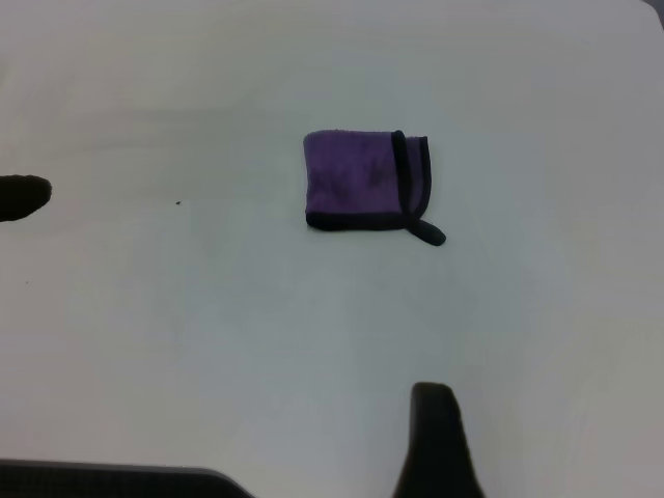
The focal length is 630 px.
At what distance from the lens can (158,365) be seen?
50.6cm

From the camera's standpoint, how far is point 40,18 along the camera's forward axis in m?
0.75

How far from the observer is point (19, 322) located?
52.9cm

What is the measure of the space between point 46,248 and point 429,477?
0.55 m

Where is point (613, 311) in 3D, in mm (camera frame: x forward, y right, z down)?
(528, 238, 48)

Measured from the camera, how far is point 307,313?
529 millimetres

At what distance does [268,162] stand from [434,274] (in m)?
0.20

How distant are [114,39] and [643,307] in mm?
613

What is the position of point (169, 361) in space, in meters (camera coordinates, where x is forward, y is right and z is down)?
(0.508, -0.126, 0.086)

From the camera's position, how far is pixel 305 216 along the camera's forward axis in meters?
0.58

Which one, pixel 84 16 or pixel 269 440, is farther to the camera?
pixel 84 16

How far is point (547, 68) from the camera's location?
690 millimetres

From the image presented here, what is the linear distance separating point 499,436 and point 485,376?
0.156 ft

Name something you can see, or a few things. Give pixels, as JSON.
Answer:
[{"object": "dark band", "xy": [104, 481]}]

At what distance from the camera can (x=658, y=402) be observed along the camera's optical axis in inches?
19.12

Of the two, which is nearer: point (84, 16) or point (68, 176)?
point (68, 176)

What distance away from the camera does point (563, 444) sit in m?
0.47

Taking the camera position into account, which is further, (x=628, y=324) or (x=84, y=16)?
(x=84, y=16)
